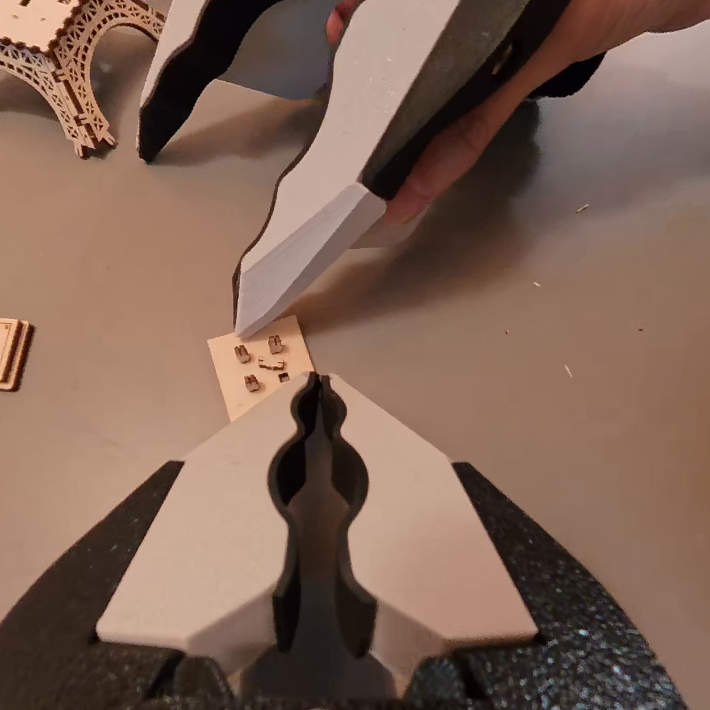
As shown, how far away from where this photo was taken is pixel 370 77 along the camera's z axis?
120 millimetres

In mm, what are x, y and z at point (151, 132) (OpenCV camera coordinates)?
(-76, -78, 177)

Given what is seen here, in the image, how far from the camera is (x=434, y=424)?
0.505 ft

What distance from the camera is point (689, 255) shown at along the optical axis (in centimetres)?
18.8

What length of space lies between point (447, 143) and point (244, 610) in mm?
127

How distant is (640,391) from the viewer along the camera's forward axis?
0.539 ft

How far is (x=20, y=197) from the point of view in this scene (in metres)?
0.179

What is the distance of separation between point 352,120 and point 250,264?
0.046 meters

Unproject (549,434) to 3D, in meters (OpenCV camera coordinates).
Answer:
(0.064, 0.028, 0.155)

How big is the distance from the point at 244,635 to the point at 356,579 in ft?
0.062

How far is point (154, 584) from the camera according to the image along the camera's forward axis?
2.52 inches

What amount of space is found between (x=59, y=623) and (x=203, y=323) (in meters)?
0.117

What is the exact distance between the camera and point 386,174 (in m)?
0.120

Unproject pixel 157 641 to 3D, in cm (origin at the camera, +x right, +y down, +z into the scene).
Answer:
(-2.8, 4.0, 5.6)

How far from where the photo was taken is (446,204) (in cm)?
19.1

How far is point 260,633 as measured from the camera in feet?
0.206

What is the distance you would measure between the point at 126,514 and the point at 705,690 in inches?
6.53
